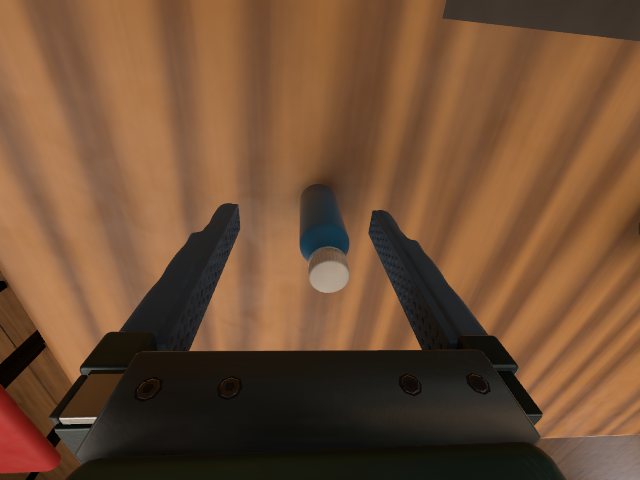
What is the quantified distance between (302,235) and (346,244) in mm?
22

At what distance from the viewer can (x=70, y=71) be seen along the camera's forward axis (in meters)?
0.146

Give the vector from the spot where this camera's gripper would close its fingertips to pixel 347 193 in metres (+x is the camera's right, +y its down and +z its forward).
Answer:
(0.028, -0.020, 0.024)

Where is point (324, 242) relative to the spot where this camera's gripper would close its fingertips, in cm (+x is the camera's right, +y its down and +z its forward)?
(1.1, 1.4, -4.2)

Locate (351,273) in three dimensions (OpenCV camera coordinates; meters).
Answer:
(0.027, 0.028, 0.228)

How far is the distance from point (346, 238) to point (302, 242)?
2.2 centimetres

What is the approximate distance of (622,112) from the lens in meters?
0.176

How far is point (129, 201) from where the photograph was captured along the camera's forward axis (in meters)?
0.185

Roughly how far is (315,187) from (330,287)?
8.3 centimetres

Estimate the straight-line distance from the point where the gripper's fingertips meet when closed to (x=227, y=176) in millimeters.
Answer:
63

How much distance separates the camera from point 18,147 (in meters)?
0.164

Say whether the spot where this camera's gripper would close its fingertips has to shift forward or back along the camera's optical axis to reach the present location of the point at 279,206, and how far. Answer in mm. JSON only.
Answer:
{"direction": "forward", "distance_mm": 26}

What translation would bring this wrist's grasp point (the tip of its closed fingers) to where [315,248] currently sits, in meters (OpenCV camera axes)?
(0.006, 0.017, -0.041)

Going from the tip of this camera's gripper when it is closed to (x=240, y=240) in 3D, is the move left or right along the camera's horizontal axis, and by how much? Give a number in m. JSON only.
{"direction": "left", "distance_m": 0.052}

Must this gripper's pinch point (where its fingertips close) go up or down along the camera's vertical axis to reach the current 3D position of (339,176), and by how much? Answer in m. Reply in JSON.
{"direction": "up", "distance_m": 0.031}

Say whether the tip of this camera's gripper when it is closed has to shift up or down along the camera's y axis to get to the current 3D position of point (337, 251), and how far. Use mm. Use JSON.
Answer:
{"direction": "down", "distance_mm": 18}

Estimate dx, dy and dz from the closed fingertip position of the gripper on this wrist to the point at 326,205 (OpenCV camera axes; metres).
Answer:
(0.012, -0.007, -0.016)

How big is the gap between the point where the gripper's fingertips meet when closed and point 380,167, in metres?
0.064

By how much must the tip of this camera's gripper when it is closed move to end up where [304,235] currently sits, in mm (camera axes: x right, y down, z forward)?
(1, 11, -35)

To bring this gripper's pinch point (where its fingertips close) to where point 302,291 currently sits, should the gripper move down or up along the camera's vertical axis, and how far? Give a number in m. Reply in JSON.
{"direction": "down", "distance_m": 0.058}
